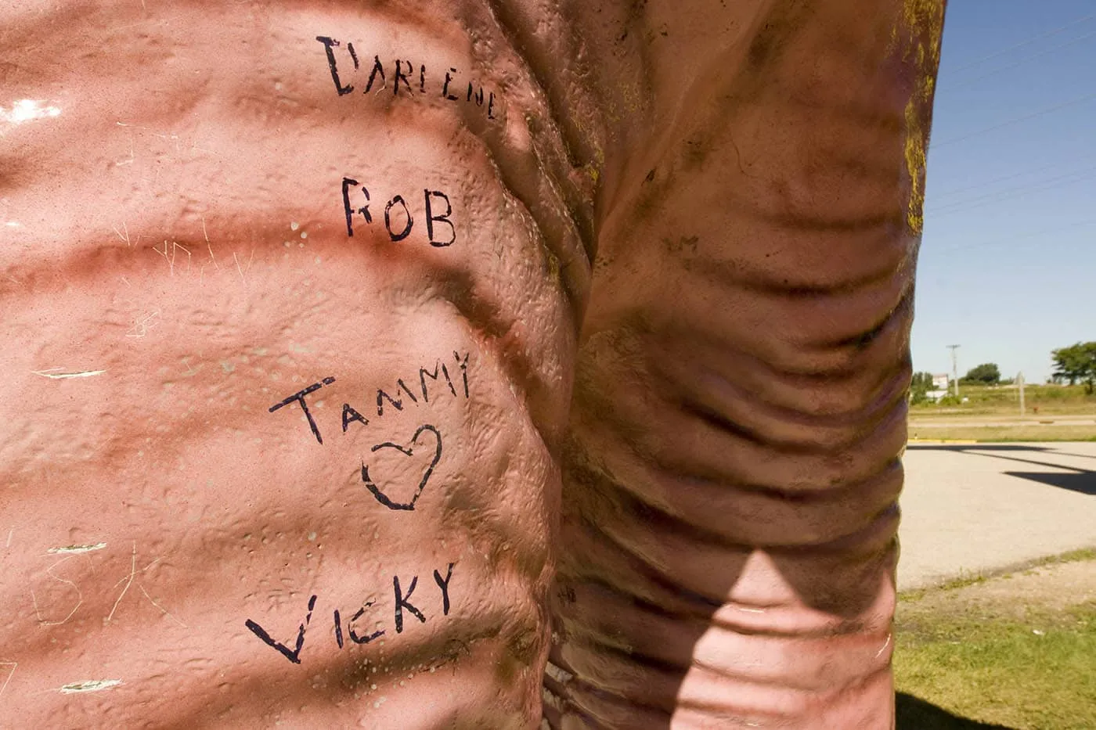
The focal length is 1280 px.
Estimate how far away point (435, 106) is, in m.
1.021
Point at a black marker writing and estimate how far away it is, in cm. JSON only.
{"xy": [401, 77], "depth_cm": 100.1}
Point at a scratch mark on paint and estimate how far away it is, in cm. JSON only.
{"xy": [126, 581], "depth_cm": 87.4}
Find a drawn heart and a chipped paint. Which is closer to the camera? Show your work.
Drawn heart: pixel (405, 453), depth ≈ 98.0 cm
Chipped paint: pixel (66, 375), depth ≈ 86.9 cm
Comparison: 86.9 < 98.0
Closer: chipped paint
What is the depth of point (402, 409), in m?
0.979
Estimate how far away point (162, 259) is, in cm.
90.0
